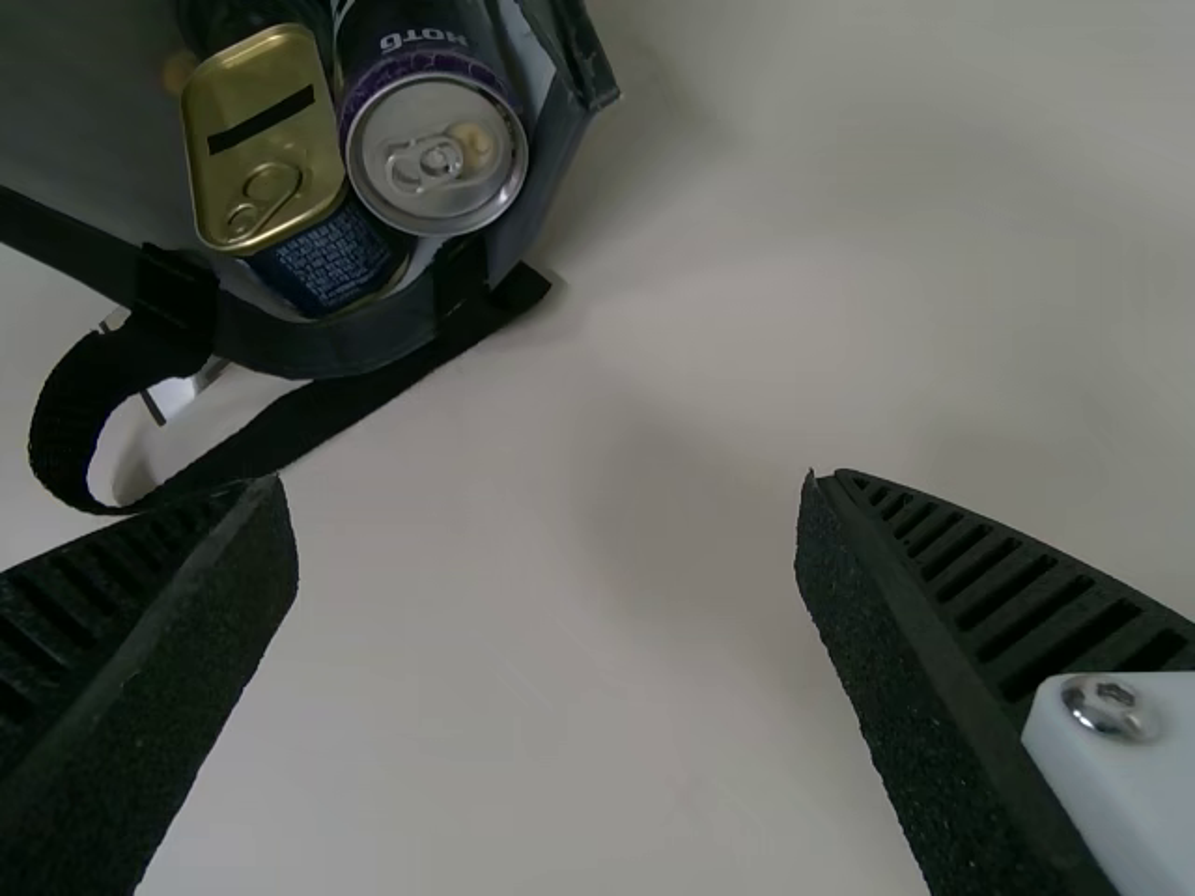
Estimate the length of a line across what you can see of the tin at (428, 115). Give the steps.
Actual size ≈ 5.1 cm
Edge pixels: (338, 121), (517, 111)
Size in the image = √((517 − 338)² + (121 − 111)²) = 179 px
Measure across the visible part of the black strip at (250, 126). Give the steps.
Actual size ≈ 4.2 cm
Edge pixels: (209, 148), (315, 93)
Size in the image = √((315 − 209)² + (148 − 93)²) = 119 px
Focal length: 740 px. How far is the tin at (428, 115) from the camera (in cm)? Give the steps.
Distance = focal length × actual size / size in the image = 740 × 5.1 / 179 = 21.1 cm
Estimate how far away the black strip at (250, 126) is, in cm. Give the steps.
Distance = focal length × actual size / size in the image = 740 × 4.2 / 119 = 26.1 cm
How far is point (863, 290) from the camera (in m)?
0.22
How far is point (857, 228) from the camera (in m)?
0.23
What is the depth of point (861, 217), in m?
0.23
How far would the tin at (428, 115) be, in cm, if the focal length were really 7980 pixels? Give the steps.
Distance = focal length × actual size / size in the image = 7980 × 5.1 / 179 = 227.4 cm
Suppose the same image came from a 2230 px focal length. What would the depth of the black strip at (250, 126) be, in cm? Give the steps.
Distance = focal length × actual size / size in the image = 2230 × 4.2 / 119 = 78.7 cm
